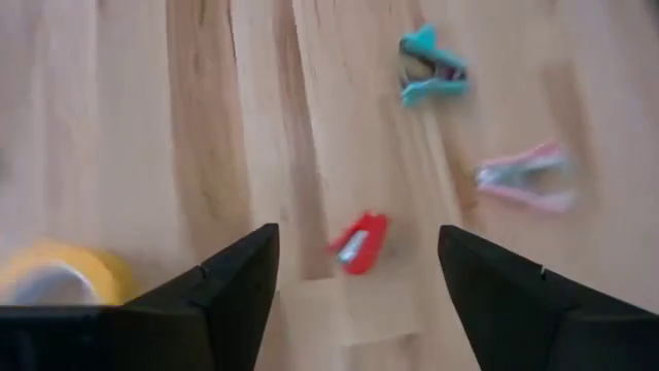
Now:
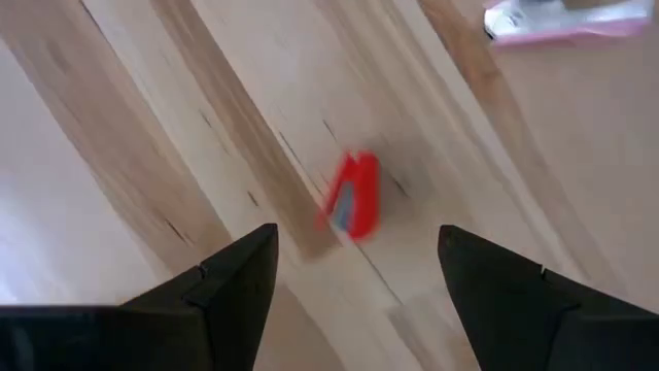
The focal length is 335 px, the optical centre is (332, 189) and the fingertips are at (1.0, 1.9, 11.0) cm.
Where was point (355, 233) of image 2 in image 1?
[351, 271]
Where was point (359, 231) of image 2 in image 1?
[355, 270]
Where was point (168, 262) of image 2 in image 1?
[194, 234]
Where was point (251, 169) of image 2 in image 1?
[293, 196]
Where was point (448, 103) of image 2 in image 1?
[441, 210]
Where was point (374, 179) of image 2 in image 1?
[381, 235]
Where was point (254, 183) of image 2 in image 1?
[290, 206]
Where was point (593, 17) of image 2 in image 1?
[539, 199]
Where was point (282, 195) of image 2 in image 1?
[306, 223]
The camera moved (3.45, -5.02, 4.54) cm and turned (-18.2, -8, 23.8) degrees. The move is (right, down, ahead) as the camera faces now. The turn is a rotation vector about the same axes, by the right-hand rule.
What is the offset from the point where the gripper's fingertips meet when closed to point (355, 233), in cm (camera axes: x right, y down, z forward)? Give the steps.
In image 1: (351, 271)
Lens distortion: small
With the camera's turn undone = (351, 271) rotated by (18.2, 8, -23.8) degrees = (407, 142)
Shift in y = 142 - 233 = -91 px
Pixels from centre = 142 - 189 = -47 px
Depth = (focal length * move down - pixels from centre * move ahead) / shift = (335 * (-5.02) - (-47) * 4.54) / (-91) = (-1681.7 - (-213.38)) / (-91) = -1468.32 / (-91) = 16.1 cm
Right of the camera = (x - centre x) * depth / focal length = (355 - 332) * 16.1 / 335 = 1.1 cm
Down from the camera = (y - centre y) * depth / focal length = (233 - 189) * 16.1 / 335 = 2.1 cm
Offset = (right, down, depth) - fingertips = (1.1, 2.1, 16.1) - (1.0, 1.9, 11.0) = (0.1, 0.2, 5.1) cm
Between the fingers? no
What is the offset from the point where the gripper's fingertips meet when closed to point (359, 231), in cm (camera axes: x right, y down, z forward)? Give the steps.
In image 1: (355, 270)
Lens distortion: small
With the camera's turn undone = (355, 270) rotated by (18.2, 8, -23.8) degrees = (410, 140)
Shift in y = 140 - 231 = -91 px
Pixels from centre = 140 - 189 = -49 px
Depth = (focal length * move down - pixels from centre * move ahead) / shift = (335 * (-5.02) - (-49) * 4.54) / (-91) = (-1681.7 - (-222.46)) / (-91) = -1459.24 / (-91) = 16.0 cm
Right of the camera = (x - centre x) * depth / focal length = (359 - 332) * 16.0 / 335 = 1.3 cm
Down from the camera = (y - centre y) * depth / focal length = (231 - 189) * 16.0 / 335 = 2.0 cm
Offset = (right, down, depth) - fingertips = (1.3, 2.0, 16.0) - (1.0, 1.9, 11.0) = (0.3, 0.1, 5.0) cm
Between the fingers? no
